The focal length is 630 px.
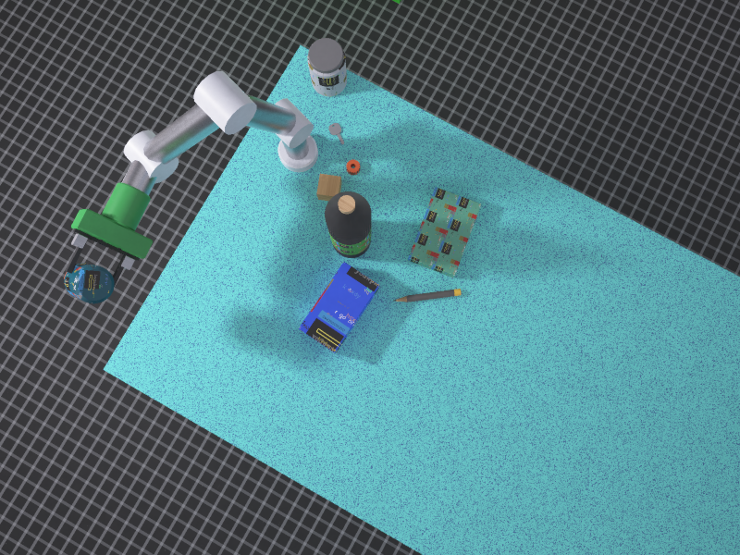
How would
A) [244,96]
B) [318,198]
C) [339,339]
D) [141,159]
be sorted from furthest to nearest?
1. [318,198]
2. [339,339]
3. [141,159]
4. [244,96]

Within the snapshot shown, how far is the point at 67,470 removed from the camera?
2.246 meters

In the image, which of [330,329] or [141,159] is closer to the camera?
[141,159]

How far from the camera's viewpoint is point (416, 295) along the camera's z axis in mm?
1385

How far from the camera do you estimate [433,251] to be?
1.376 m

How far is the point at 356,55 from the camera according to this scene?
2.463m

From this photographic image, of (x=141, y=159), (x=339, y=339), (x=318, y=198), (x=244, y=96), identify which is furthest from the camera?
(x=318, y=198)

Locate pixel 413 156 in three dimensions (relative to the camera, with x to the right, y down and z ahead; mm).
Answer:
(98, -275, 1443)

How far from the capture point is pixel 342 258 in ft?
4.626

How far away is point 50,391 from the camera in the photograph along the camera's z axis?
2283 millimetres

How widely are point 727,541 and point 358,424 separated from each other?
2.660 feet

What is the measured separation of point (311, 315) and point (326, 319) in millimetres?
34

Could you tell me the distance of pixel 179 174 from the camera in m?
2.395

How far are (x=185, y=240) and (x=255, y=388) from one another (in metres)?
0.363

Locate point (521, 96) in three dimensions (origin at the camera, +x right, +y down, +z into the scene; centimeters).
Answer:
(58.2, -69.6, 244.0)

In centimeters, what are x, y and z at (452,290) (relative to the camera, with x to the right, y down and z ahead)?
(18.1, 2.9, 138.6)

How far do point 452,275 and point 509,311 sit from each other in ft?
0.495

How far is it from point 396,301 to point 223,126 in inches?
22.56

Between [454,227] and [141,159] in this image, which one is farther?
[454,227]

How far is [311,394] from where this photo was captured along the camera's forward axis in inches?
53.90

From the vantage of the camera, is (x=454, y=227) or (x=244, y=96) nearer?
(x=244, y=96)

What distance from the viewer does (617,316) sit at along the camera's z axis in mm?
1393

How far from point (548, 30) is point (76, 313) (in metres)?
2.093
